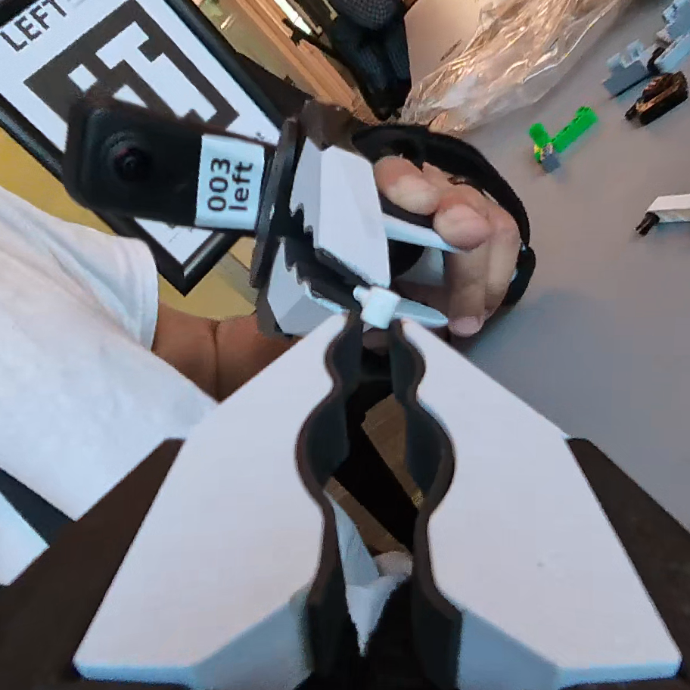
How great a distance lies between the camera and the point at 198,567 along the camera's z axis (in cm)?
7.4

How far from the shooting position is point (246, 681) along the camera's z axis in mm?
65

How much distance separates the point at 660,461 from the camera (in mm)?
172

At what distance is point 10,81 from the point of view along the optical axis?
2.041ft

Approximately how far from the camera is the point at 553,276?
0.949 ft

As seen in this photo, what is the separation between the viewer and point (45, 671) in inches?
2.50

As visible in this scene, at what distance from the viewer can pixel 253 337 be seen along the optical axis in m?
0.46

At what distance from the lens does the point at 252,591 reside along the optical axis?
71 millimetres

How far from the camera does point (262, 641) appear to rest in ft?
0.21
